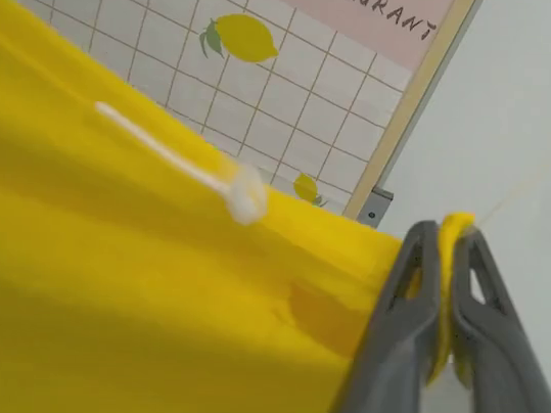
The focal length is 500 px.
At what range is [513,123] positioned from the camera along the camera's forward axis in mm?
723

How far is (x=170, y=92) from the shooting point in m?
0.658

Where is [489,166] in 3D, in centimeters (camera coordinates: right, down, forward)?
(33.9, -6.4, 76.5)

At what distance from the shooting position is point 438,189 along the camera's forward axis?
0.809 metres

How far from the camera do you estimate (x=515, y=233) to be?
80.7 centimetres

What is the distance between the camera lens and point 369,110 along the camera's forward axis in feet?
1.975

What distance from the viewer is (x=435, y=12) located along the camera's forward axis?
21.00 inches

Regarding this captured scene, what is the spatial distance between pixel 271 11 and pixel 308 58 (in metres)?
0.063

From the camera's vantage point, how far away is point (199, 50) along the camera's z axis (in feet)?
2.052

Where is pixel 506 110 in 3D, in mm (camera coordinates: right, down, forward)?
(348, -147, 718)

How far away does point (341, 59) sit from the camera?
0.584 metres

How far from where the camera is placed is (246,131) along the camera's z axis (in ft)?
2.153

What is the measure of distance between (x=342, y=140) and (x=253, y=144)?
11.2 cm

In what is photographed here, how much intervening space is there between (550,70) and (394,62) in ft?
0.945

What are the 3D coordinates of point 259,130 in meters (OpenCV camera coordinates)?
(-0.017, -0.093, 0.652)
